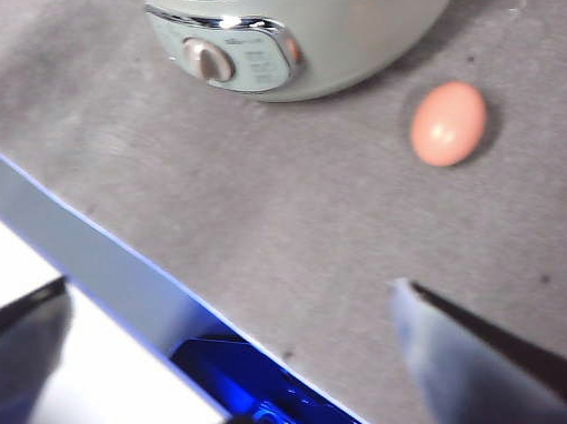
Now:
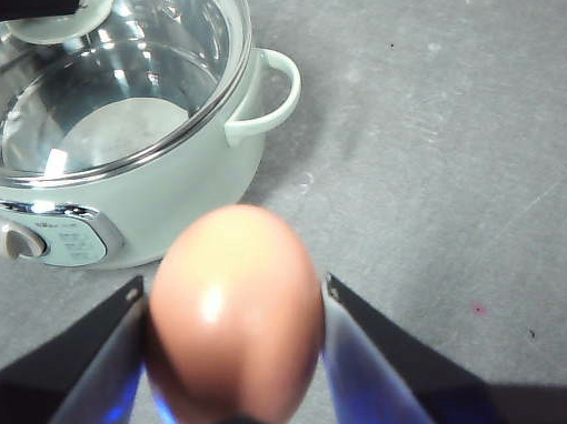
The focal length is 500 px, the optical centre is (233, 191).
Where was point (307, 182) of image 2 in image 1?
[517, 6]
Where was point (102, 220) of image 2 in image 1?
[287, 35]
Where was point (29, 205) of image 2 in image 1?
[219, 21]
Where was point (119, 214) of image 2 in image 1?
[303, 29]
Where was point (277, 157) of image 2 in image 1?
out of view
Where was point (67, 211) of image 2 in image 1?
[253, 24]
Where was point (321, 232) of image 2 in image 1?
[531, 61]
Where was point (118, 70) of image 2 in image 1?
out of view
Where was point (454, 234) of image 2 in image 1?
out of view
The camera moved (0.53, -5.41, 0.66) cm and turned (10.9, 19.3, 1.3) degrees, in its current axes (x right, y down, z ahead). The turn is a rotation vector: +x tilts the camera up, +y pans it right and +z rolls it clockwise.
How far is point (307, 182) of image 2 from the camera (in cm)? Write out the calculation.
In image 1: (517, 6)
Lens distortion: small
Corrected for the turn = (517, 6) rotated by (-10.9, -19.3, -1.3) degrees = (313, 120)
Parallax in y = 120 − 182 = -62 px
Pixels from centre = 120 − 191 = -71 px
Depth = (focal length × move down − pixels from centre × move ahead) ÷ parallax = (500 × (-5.41) − (-71) × 0.66) ÷ (-62) = (-2705 − (-46.86)) ÷ (-62) = -2658.14 ÷ (-62) = 42.9 cm
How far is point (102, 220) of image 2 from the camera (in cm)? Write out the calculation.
In image 1: (287, 35)
Lens distortion: small
Corrected for the turn = (287, 35) rotated by (-10.9, -19.3, -1.3) degrees = (115, 134)
Parallax in y = 134 − 220 = -86 px
Pixels from centre = 134 − 191 = -57 px
Depth = (focal length × move down − pixels from centre × move ahead) ÷ parallax = (500 × (-5.41) − (-57) × 0.66) ÷ (-86) = (-2705 − (-37.62)) ÷ (-86) = -2667.38 ÷ (-86) = 31.0 cm
